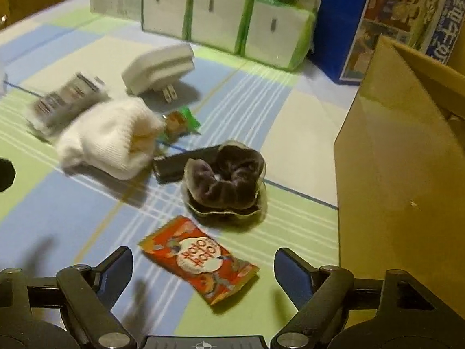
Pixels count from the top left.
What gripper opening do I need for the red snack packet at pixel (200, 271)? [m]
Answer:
0.031 m
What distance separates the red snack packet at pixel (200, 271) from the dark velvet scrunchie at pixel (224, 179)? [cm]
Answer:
6.9 cm
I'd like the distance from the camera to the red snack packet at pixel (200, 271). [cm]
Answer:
17.2 cm
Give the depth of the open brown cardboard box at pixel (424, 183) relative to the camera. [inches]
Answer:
4.6 in
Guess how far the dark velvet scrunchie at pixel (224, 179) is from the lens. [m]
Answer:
0.213 m
